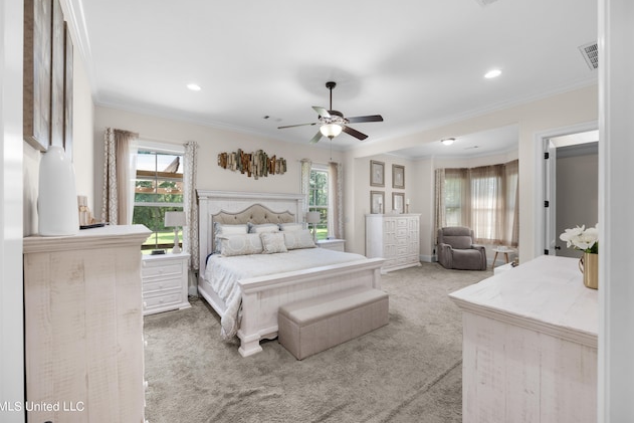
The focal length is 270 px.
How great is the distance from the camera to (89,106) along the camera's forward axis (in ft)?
9.73

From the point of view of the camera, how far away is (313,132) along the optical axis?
4747mm

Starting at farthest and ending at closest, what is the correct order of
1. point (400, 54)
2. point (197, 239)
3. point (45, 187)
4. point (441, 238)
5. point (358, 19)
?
point (441, 238) → point (197, 239) → point (400, 54) → point (358, 19) → point (45, 187)

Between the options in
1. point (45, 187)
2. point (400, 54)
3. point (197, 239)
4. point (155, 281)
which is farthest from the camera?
point (197, 239)

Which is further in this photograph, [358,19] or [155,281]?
[155,281]

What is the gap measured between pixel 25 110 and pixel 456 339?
344cm

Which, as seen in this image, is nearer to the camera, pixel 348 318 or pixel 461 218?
pixel 348 318

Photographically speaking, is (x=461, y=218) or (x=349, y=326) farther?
(x=461, y=218)

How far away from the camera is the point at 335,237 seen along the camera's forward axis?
18.6 feet

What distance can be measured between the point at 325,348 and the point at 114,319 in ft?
6.02

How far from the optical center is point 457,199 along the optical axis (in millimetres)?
6926

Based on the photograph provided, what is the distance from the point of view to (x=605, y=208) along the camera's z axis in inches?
20.2

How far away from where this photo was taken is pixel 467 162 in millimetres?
6852

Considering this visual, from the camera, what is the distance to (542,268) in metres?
1.66

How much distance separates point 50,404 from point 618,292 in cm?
166

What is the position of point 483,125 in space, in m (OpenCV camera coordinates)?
(2.25, -1.17, 3.66)

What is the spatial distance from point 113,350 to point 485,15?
117 inches

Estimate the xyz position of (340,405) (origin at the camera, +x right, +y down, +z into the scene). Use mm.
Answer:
(154, 1290, 1805)

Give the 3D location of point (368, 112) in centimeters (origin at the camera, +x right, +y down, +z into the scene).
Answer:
(73, -141, 384)

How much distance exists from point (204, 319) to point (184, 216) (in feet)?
4.61

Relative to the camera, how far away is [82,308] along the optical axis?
1022 millimetres

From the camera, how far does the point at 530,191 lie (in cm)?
324

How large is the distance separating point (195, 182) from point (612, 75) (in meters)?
4.34
